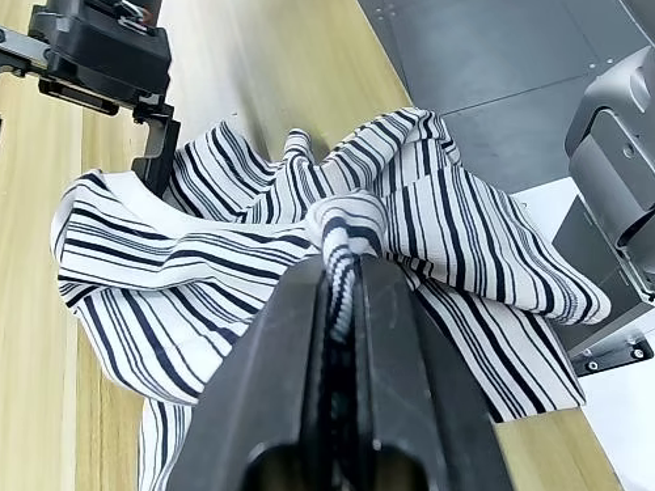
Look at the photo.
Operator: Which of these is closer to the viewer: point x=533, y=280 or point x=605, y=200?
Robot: point x=533, y=280
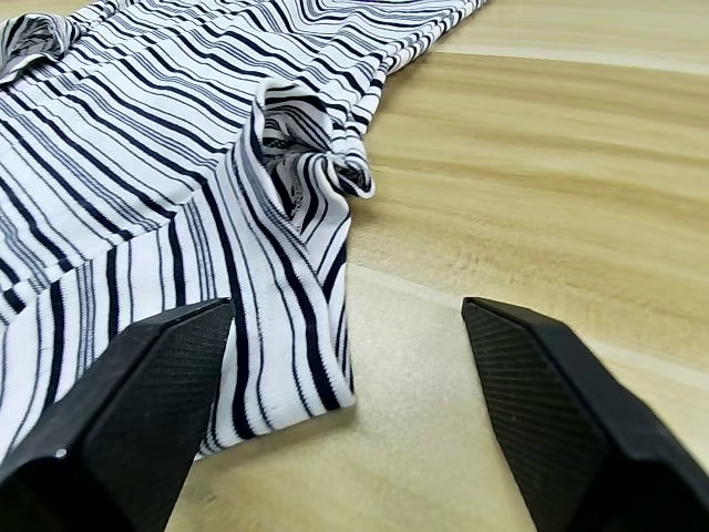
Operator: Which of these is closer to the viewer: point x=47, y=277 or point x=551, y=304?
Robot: point x=551, y=304
